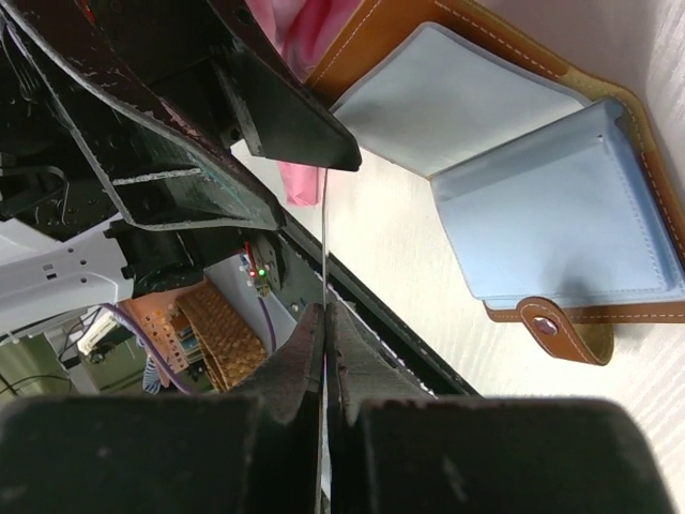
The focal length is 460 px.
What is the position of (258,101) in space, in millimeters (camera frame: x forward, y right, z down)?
(204, -37, -69)

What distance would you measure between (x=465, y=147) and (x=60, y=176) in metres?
0.242

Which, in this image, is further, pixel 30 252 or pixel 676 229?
pixel 30 252

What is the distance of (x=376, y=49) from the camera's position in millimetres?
156

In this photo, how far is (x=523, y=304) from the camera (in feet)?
0.595

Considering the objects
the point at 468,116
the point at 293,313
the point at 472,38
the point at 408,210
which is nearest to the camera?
the point at 472,38

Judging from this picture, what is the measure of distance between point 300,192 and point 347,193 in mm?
54

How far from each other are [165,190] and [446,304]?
168 millimetres

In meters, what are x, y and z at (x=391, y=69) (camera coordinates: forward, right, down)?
(0.159, 0.017, -0.064)

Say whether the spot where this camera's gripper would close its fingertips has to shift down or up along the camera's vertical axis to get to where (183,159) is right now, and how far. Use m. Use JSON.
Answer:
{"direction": "up", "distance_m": 0.055}

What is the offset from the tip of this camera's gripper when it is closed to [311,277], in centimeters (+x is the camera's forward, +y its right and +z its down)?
(29.2, -2.4, 0.3)

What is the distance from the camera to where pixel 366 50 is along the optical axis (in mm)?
160

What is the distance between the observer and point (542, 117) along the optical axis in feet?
0.524

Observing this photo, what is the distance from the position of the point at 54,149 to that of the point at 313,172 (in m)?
0.165

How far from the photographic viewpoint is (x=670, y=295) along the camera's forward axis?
0.150m

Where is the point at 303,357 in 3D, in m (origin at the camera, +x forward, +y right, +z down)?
(0.096, -0.008, 0.021)

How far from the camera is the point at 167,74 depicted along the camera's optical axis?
199 mm

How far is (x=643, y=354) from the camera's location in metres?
0.177

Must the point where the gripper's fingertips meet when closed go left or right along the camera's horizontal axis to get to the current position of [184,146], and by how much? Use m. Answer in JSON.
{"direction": "left", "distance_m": 0.051}

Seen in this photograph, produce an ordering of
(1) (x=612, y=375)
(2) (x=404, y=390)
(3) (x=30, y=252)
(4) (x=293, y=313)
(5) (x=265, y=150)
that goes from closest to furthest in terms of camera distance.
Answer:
1. (2) (x=404, y=390)
2. (1) (x=612, y=375)
3. (5) (x=265, y=150)
4. (3) (x=30, y=252)
5. (4) (x=293, y=313)

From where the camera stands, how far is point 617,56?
143 mm

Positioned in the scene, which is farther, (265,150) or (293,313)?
(293,313)

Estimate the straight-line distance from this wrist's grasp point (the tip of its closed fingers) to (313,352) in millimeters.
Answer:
51

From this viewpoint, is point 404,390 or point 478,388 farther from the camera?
point 478,388

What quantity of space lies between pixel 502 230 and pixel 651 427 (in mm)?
98

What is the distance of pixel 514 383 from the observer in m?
0.251
